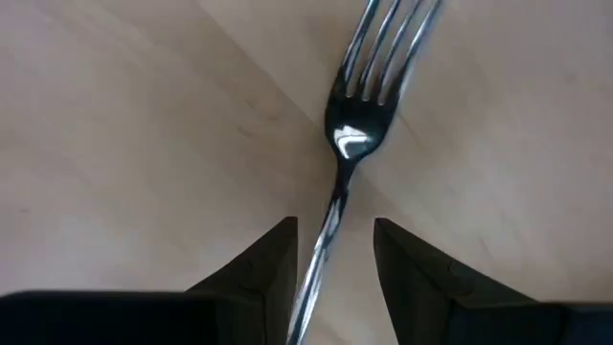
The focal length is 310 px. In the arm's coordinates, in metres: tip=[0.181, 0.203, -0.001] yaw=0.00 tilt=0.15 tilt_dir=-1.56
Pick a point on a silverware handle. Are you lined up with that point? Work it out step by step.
Silverware handle: at (303, 308)
Where the gripper would land: (335, 213)
Error right in the image ≈ -0.012 m
Error up in the image ≈ -0.050 m
Image right, in the arm's axes = (cos(yaw), sin(yaw)) = (cos(0.00), sin(0.00)) = (1.000, 0.000)
Image up, in the arm's axes = (-sin(yaw), cos(yaw)) = (0.000, 1.000)
Move = error right × image right + error up × image up = -0.012 × (1.000, 0.000) + (-0.050) × (0.000, 1.000) = (-0.012, -0.050) m
Target = tip + move = (0.181, 0.203) + (-0.012, -0.050) = (0.169, 0.153) m
Length of the move = √((-0.012)² + (-0.050)²) = 0.051 m
Lined up (within 0.02 m)? 0.051 ≥ 0.02, so no
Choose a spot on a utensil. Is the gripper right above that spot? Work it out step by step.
Utensil: at (360, 111)
Where the gripper would land: (335, 213)
Error right in the image ≈ 0.006 m
Error up in the image ≈ 0.039 m
Image right, in the arm's axes = (cos(yaw), sin(yaw)) = (cos(0.00), sin(0.00)) = (1.000, 0.000)
Image up, in the arm's axes = (-sin(yaw), cos(yaw)) = (0.000, 1.000)
Move = error right × image right + error up × image up = 0.006 × (1.000, 0.000) + 0.039 × (0.000, 1.000) = (0.006, 0.039) m
Target = tip + move = (0.181, 0.203) + (0.006, 0.039) = (0.187, 0.242) m
Length of the move = √(0.006² + 0.039²) = 0.039 m
Lined up (within 0.02 m)? 0.039 ≥ 0.02, so no
